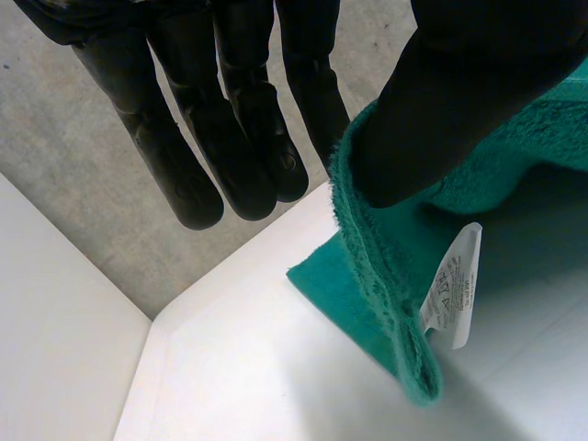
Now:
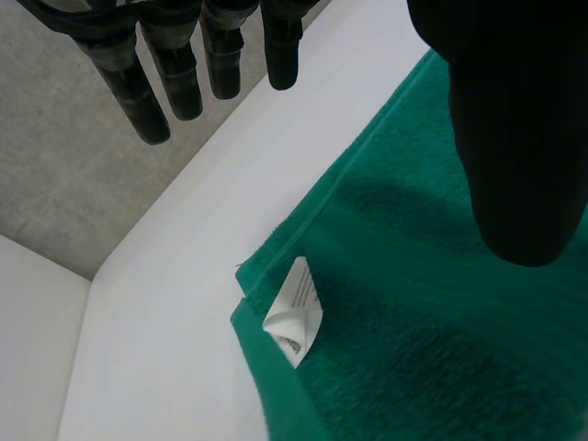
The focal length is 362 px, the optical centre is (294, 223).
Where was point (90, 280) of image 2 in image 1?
[151, 320]
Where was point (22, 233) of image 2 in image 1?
[107, 264]
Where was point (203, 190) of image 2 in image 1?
[278, 260]
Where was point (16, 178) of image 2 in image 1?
[118, 216]
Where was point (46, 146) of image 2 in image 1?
[149, 193]
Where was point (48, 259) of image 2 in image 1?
[121, 292]
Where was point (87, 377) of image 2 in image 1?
[140, 418]
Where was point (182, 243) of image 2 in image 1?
[253, 307]
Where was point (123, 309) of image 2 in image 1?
[184, 358]
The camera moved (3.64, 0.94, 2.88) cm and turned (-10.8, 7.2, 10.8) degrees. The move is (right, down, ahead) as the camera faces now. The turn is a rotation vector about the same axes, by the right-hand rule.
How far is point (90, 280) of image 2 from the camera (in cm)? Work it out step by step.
Match in image 1: (151, 320)
Lens distortion: small
Corrected for the turn = (151, 320) rotated by (10.8, -7.2, -10.8) degrees = (118, 283)
Disparity in x = 118 - 90 = 28 px
Pixels from centre = 118 - 294 = -176 px
Depth = (focal length * move right - pixels from centre * move ahead) / disparity = (362 * 3.64 - (-176) * 2.88) / 28 = (1317.68 - (-506.88)) / 28 = 1824.56 / 28 = 65.2 cm
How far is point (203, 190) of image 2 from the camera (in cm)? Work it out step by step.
Match in image 1: (278, 260)
Lens distortion: small
Corrected for the turn = (278, 260) rotated by (10.8, -7.2, -10.8) degrees = (233, 199)
Disparity in x = 233 - 203 = 30 px
Pixels from centre = 233 - 294 = -61 px
Depth = (focal length * move right - pixels from centre * move ahead) / disparity = (362 * 3.64 - (-61) * 2.88) / 30 = (1317.68 - (-175.68)) / 30 = 1493.36 / 30 = 49.8 cm
